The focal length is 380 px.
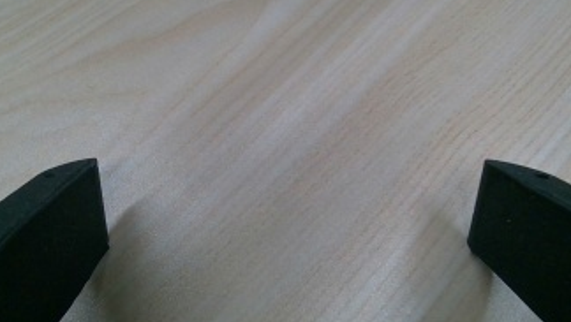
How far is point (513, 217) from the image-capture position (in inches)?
3.43

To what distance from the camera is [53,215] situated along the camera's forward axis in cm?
7.2

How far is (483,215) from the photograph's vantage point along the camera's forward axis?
0.097 meters

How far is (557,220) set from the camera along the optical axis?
77 mm

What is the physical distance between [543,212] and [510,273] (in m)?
0.018

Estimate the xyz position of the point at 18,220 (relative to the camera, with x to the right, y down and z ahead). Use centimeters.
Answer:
(-4.7, 1.1, 6.3)

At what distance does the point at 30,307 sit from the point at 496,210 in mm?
100

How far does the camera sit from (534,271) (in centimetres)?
8.3

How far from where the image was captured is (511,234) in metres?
0.088

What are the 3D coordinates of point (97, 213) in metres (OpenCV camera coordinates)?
(-0.045, 0.013, 0.088)

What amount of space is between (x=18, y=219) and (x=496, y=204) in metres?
0.100

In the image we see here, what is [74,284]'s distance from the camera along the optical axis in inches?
3.11

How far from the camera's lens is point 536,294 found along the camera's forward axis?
0.083 meters

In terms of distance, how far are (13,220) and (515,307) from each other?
128 mm

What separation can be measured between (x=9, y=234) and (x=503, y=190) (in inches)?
3.91

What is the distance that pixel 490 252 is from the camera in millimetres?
96

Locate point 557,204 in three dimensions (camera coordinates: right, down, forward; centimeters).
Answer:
(5.1, 0.8, 7.7)
